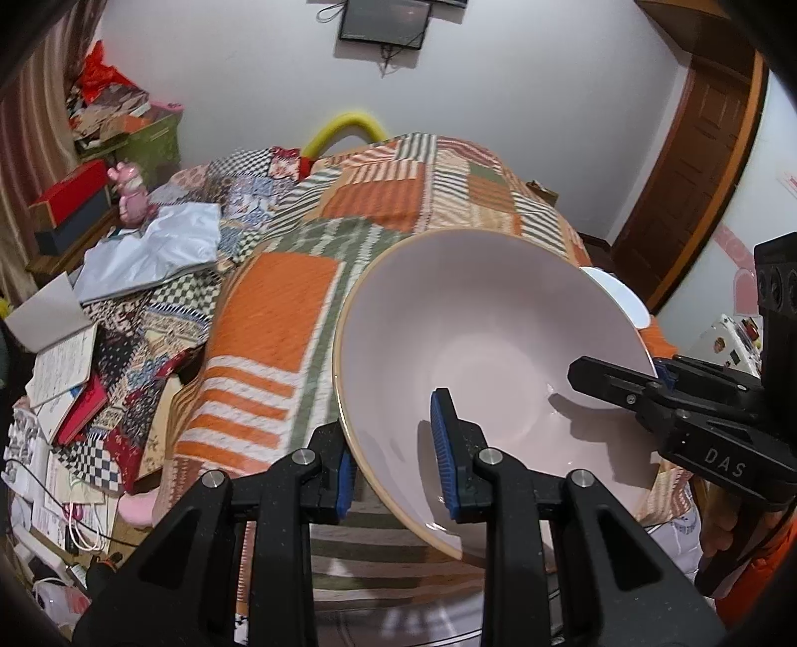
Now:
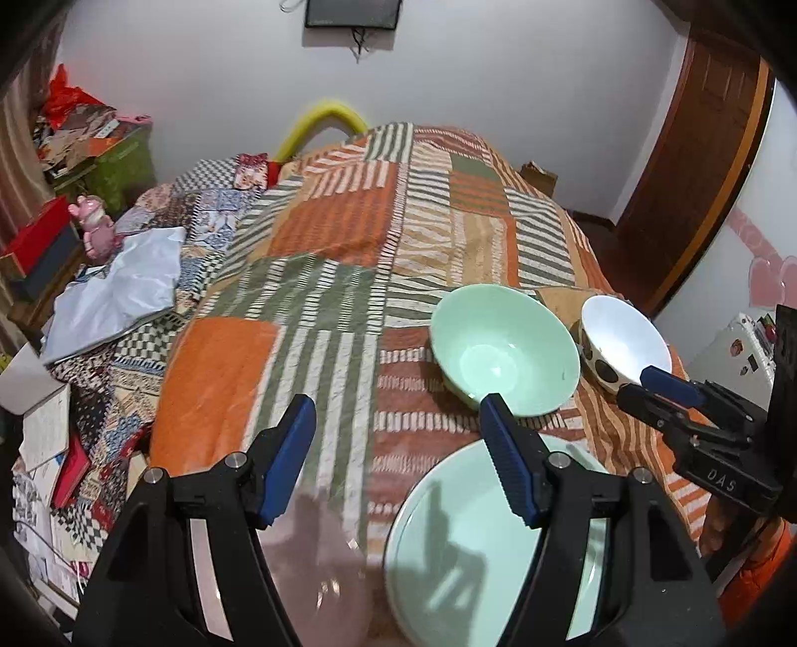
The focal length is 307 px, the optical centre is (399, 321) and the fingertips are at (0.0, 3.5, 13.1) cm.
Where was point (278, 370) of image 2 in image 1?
[341, 288]
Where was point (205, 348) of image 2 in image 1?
[272, 273]
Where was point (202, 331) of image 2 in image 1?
[268, 262]
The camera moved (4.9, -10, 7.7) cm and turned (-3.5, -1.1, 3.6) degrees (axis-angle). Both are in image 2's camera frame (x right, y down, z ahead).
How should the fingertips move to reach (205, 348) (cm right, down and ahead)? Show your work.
In image 1: (272, 273)
Lens distortion: too large to triangulate
Depth by eye ~ 27.0 cm
Right of the camera ~ -20.0 cm
Down from the camera ~ 2.8 cm
From the fingertips = (right, down, depth) - fingertips = (-20.0, 2.8, 27.0) - (0.0, 3.5, 13.1) = (-20.0, -0.7, 13.9) cm
Between the fingers? no
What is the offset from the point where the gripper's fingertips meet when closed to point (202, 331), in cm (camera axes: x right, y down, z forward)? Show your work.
In image 1: (268, 262)
Lens distortion: too large to triangulate
Depth by eye ~ 28.5 cm
Right of the camera ~ -21.4 cm
Down from the camera ~ 1.1 cm
From the fingertips = (right, down, depth) - fingertips = (-21.4, 1.1, 28.5) - (0.0, 3.5, 13.1) = (-21.4, -2.4, 15.4) cm
Between the fingers? no
